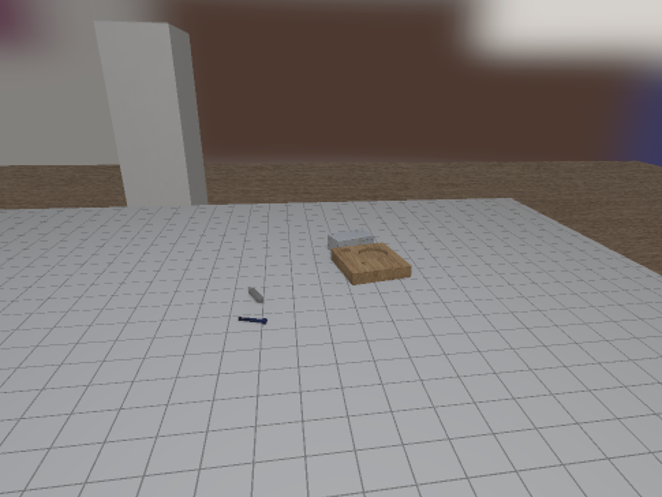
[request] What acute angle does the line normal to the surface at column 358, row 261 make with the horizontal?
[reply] 85°
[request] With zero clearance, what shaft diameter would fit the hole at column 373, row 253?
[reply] 5 cm
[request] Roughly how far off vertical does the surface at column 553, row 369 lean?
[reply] 90°
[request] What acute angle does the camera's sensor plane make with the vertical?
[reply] 21°
